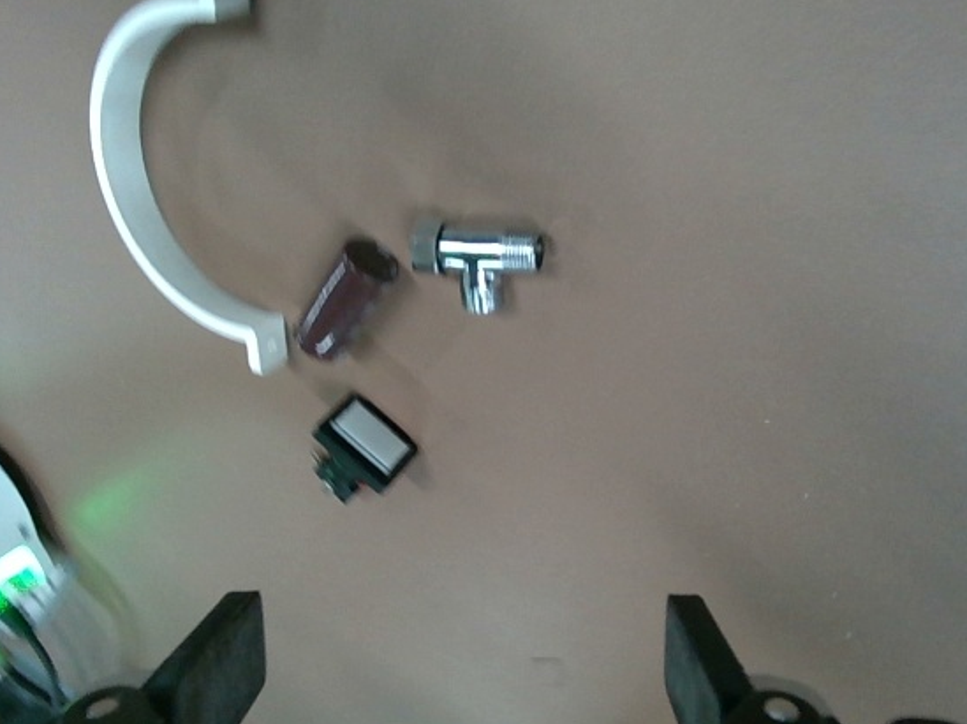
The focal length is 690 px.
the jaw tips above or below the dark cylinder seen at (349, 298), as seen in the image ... Below.
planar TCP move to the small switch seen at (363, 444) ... Left: 6.6 centimeters, up: 0.7 centimeters.
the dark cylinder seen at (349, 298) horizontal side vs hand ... Left.
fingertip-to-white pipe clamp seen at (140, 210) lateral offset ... Left: 18.8 centimeters.
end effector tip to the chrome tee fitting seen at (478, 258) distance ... 17.7 centimeters.
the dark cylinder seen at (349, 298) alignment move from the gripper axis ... Left: 6.5 centimeters, up: 8.4 centimeters.
